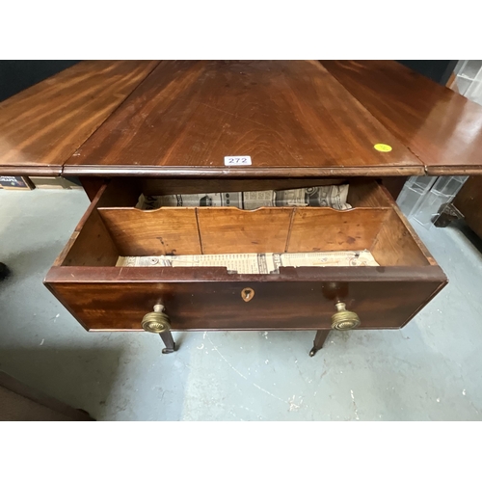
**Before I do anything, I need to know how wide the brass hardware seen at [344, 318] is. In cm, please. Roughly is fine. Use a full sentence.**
Side to side, the width of the brass hardware seen at [344, 318] is about 4cm.

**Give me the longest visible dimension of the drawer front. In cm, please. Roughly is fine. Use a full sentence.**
A ruler laid along the drawer front would read about 48cm.

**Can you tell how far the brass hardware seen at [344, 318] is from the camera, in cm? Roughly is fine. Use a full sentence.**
The image puts the brass hardware seen at [344, 318] at a depth of 43cm.

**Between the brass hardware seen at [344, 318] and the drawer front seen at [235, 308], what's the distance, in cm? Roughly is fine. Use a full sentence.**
Between the brass hardware seen at [344, 318] and the drawer front seen at [235, 308], the distance is 14cm.

